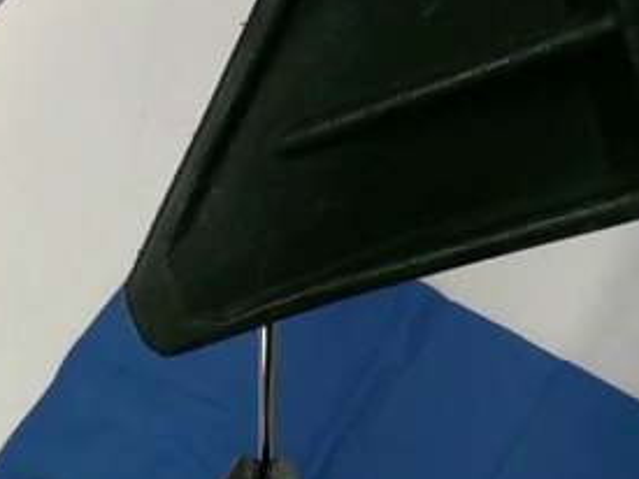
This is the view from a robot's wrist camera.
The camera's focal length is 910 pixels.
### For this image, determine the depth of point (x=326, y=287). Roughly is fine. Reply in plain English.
Somewhere near 14 cm.

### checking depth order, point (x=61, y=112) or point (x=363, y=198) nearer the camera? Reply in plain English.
Looks like point (x=363, y=198).

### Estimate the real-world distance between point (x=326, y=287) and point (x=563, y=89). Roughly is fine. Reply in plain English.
My estimate is 4 cm.

